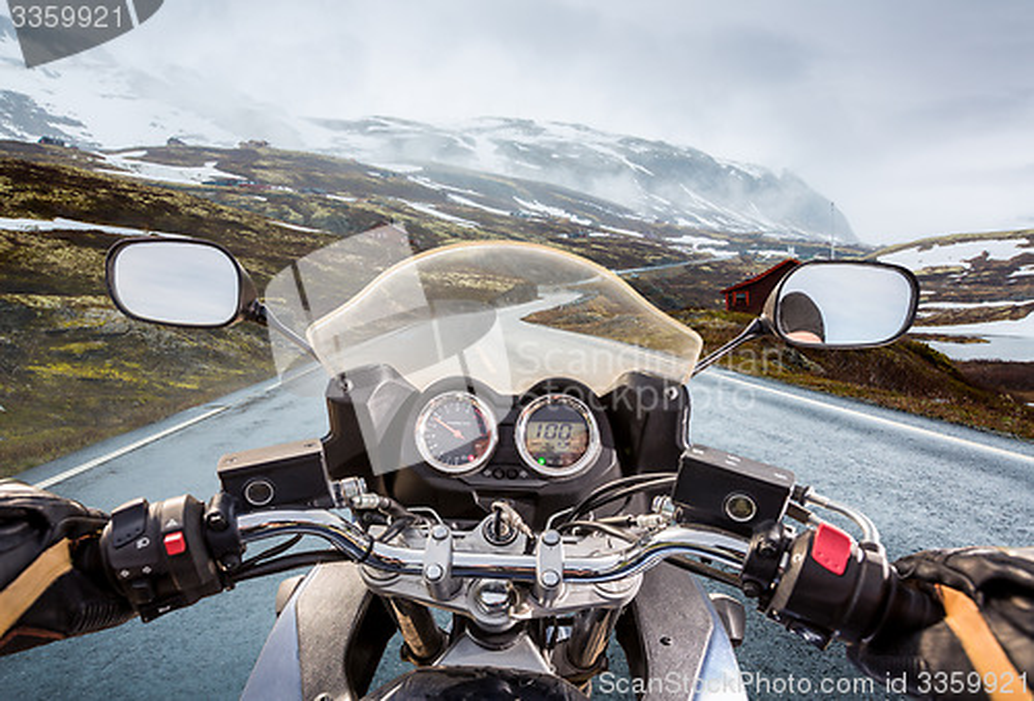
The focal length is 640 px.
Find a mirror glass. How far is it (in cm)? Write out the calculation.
Location: (844, 305)
Edge pixels: (772, 313), (915, 298)
Apparent span = √((915 − 772)² + (313 − 298)²) = 144 px
True span ≈ 15.2 cm
Depth = focal length × true span / apparent span = 640 × 15.2 / 144 = 67.6 cm
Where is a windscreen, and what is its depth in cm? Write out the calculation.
Location: (474, 317)
Edge pixels: (267, 296), (697, 338)
Apparent span = √((697 − 267)² + (338 − 296)²) = 432 px
True span ≈ 49.0 cm
Depth = focal length × true span / apparent span = 640 × 49.0 / 432 = 72.6 cm
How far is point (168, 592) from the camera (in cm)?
42.4
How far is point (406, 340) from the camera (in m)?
0.722
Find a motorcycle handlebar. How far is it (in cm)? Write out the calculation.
Location: (766, 565)
Edge pixels: (102, 540), (933, 602)
Apparent span = √((933 − 102)² + (602 − 540)²) = 833 px
True span ≈ 54.0 cm
Depth = focal length × true span / apparent span = 640 × 54.0 / 833 = 41.5 cm
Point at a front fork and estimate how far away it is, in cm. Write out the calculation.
Location: (561, 656)
Edge pixels: (398, 627), (606, 646)
Apparent span = √((606 − 398)² + (646 − 627)²) = 209 px
True span ≈ 19.8 cm
Depth = focal length × true span / apparent span = 640 × 19.8 / 209 = 60.6 cm
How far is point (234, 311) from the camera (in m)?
0.630
